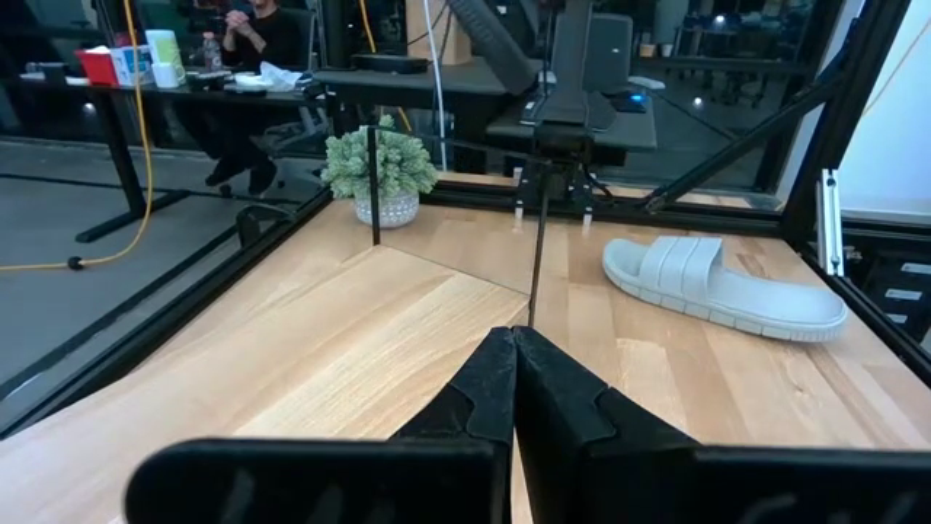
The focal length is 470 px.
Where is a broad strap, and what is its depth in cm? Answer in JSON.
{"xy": [680, 259], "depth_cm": 51.7}
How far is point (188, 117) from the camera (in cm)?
231.0
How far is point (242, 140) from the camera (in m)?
2.37
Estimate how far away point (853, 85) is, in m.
0.60
